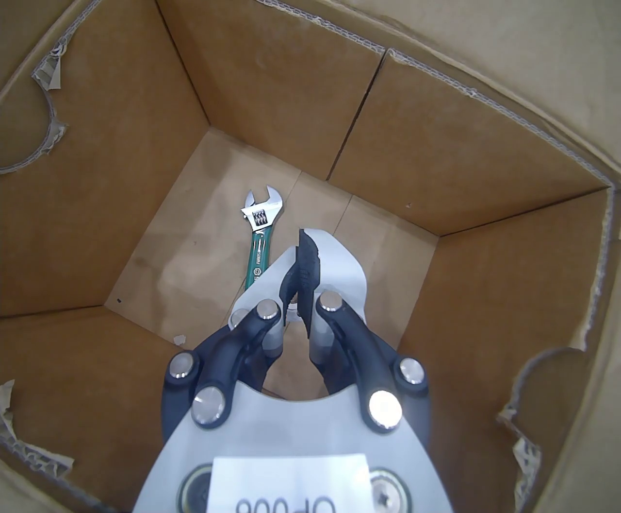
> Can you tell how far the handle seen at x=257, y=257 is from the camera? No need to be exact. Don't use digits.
Nine inches
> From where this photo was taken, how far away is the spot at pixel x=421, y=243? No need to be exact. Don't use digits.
Ten inches
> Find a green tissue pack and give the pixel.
No green tissue pack in this image
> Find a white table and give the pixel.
White table not found
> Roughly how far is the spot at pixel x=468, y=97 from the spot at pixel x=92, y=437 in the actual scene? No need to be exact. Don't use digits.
Ten inches
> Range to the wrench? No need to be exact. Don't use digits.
Nine inches
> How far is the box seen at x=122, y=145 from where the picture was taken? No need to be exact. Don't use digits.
Seven inches
